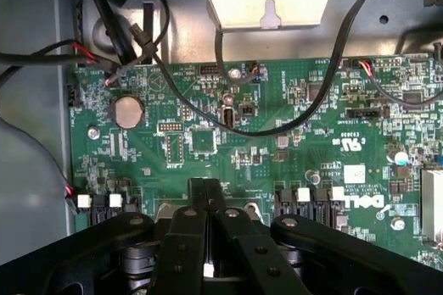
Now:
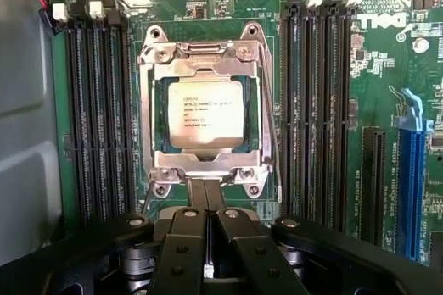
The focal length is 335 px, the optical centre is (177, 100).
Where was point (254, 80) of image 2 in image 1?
hidden
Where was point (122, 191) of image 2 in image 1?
out of view
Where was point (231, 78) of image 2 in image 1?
hidden
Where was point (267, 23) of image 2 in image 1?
[263, 202]
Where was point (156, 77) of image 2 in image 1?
hidden
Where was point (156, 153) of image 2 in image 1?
out of view
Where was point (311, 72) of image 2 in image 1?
hidden
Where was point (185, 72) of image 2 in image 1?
hidden
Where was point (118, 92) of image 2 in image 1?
hidden
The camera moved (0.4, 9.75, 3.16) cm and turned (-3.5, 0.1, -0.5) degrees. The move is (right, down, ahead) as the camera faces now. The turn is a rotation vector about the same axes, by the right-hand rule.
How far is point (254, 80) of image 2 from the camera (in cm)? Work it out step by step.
Same point in image 1: hidden, so can't triangulate
Depth ≈ 18.9 cm
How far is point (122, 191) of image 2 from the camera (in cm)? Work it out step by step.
Same point in image 1: out of view, so can't triangulate
Depth ≈ 20.4 cm
